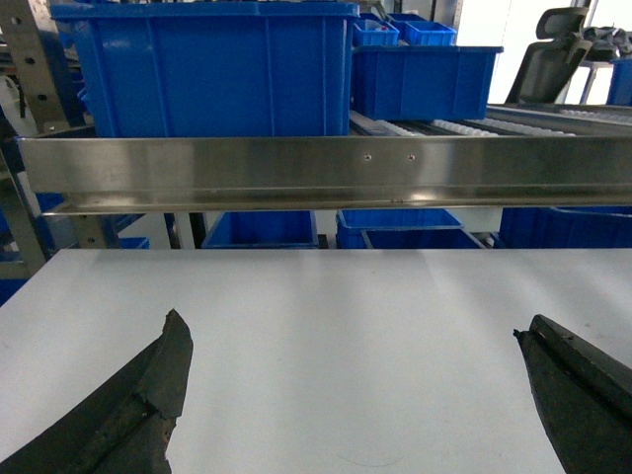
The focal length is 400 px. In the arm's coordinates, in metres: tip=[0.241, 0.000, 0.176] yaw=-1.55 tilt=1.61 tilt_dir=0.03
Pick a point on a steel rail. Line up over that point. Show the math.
Steel rail: at (326, 173)
Where the gripper would land: below the picture
Error right in the picture ≈ -0.011 m
Error up in the picture ≈ 0.433 m
Picture right, in the arm's axes = (cos(yaw), sin(yaw)) = (cos(-1.55), sin(-1.55)) = (0.021, -1.000)
Picture up, in the arm's axes = (-sin(yaw), cos(yaw)) = (1.000, 0.021)
Move = error right × picture right + error up × picture up = -0.011 × (0.021, -1.000) + 0.433 × (1.000, 0.021) = (0.433, 0.020) m
Target = tip + move = (0.241, 0.000) + (0.433, 0.020) = (0.674, 0.020) m
Length of the move = √(0.433² + 0.020²) = 0.433 m
Lined up before the move (within 0.02 m)? 0.433 ≥ 0.02, so no
